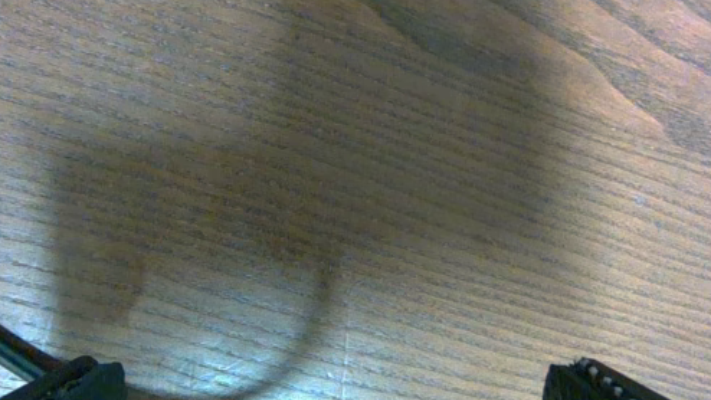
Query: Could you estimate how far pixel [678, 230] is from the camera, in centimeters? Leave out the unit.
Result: 14.9
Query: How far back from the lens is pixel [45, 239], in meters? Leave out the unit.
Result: 0.107
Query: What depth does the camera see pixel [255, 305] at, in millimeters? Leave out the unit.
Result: 120
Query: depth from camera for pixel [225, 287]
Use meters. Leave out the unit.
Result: 0.118
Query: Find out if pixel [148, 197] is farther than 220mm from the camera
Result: No.
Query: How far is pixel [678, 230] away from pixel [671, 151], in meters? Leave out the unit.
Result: 0.025
